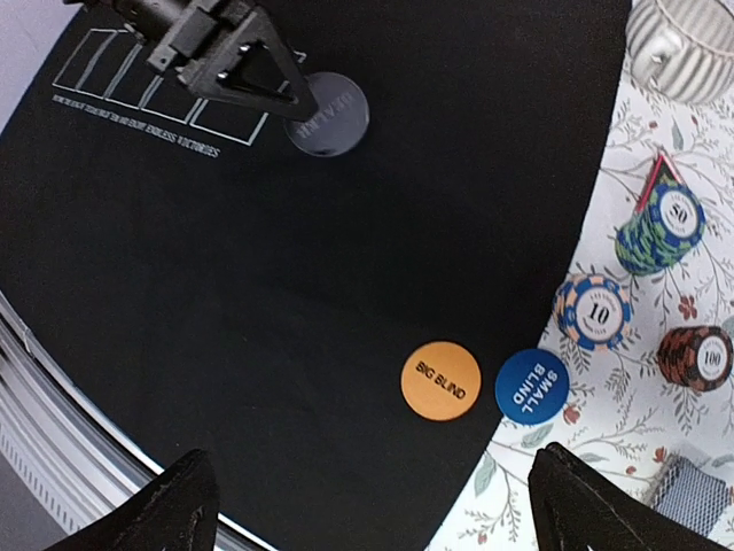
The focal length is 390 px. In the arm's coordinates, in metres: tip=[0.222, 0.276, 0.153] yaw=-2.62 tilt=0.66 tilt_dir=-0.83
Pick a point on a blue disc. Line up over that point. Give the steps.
Blue disc: at (531, 387)
Where the gripper would land: (411, 403)
Error right in the picture: about 0.075 m
Error up in the picture: about 0.006 m
Picture right, in the arm's axes = (cos(yaw), sin(yaw)) = (cos(-2.62), sin(-2.62)) = (-0.867, -0.498)
Picture up, in the arm's axes = (-sin(yaw), cos(yaw)) = (0.498, -0.867)
Move = error right * picture right + error up * picture up = 0.075 * (-0.867, -0.498) + 0.006 * (0.498, -0.867) = (-0.062, -0.043) m
Goal = tip + move = (0.222, 0.276) + (-0.062, -0.043) = (0.160, 0.233) m
Distance to move = sqrt((-0.062)^2 + (-0.043)^2) = 0.075 m
Lined up to begin with (within 0.02 m)? 0.075 >= 0.02, so no
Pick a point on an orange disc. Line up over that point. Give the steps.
Orange disc: at (442, 375)
Where the gripper would land: (411, 403)
Error right in the picture: about 0.019 m
Error up in the picture: about 0.017 m
Picture right, in the arm's axes = (cos(yaw), sin(yaw)) = (cos(-2.62), sin(-2.62)) = (-0.867, -0.498)
Picture up, in the arm's axes = (-sin(yaw), cos(yaw)) = (0.498, -0.867)
Move = error right * picture right + error up * picture up = 0.019 * (-0.867, -0.498) + 0.017 * (0.498, -0.867) = (-0.008, -0.024) m
Goal = tip + move = (0.222, 0.276) + (-0.008, -0.024) = (0.214, 0.252) m
Distance to move = sqrt((-0.008)^2 + (-0.024)^2) = 0.025 m
Lined up to begin with (within 0.02 m)? 0.025 >= 0.02, so no
